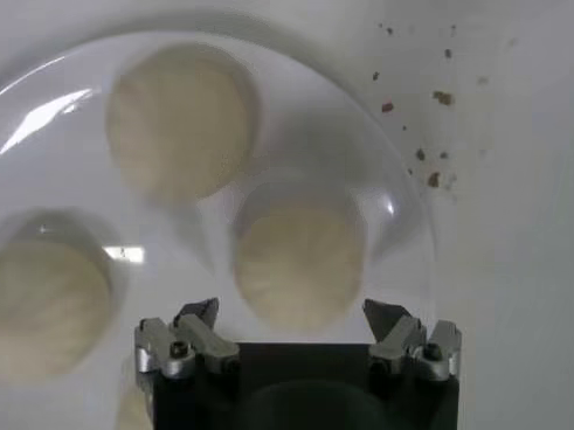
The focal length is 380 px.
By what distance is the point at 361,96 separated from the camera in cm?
24.9

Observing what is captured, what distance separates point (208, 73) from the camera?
22.3cm

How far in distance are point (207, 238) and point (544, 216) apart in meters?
0.240

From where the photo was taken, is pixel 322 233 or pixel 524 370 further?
pixel 524 370

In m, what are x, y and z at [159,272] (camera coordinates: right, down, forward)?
(-0.081, 0.037, 0.241)

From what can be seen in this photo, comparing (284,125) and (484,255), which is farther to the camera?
(484,255)

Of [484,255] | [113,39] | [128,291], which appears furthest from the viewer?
[484,255]

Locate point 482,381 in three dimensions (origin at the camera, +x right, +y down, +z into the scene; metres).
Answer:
(0.146, 0.125, 0.290)

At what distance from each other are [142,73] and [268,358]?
170 mm

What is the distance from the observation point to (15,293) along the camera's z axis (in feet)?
0.712

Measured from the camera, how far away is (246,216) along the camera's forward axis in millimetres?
244

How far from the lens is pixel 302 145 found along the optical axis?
0.785ft

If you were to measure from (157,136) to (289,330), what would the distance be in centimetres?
15.6

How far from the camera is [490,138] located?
26.7cm

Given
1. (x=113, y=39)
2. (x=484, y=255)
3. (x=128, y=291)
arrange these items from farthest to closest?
(x=484, y=255)
(x=128, y=291)
(x=113, y=39)

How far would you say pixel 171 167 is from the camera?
0.232m

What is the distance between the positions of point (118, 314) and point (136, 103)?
0.431 ft

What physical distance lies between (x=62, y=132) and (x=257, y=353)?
0.167 m

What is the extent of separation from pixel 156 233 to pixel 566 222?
11.46 inches

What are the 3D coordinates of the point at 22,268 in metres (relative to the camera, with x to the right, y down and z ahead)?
(-0.156, 0.031, 0.219)

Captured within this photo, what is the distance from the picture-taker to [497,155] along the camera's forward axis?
27.0cm

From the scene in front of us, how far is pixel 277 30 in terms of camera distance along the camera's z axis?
0.773ft

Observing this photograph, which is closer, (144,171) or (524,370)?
(144,171)
